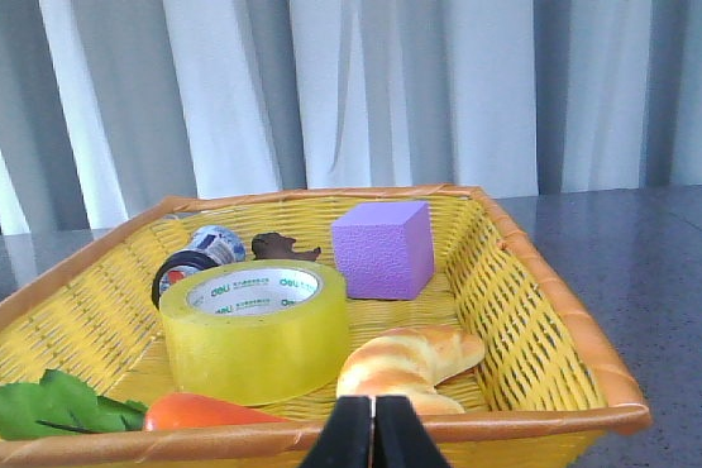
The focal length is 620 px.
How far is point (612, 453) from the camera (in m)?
0.297
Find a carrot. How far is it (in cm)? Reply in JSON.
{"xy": [177, 410], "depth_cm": 26.4}
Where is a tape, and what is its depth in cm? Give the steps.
Position in the image: (256, 329)
Endpoints: (166, 341), (347, 324)
Size in the image = √((347 − 166)² + (341 − 324)²) = 182 px
Physical size ≈ 10.4 cm
Depth = focal length × physical size / size in the image = 620 × 10.4 / 182 = 35.4 cm
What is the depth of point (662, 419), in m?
0.321
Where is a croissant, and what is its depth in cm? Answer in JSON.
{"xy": [402, 361], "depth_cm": 30.4}
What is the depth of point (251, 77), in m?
0.712
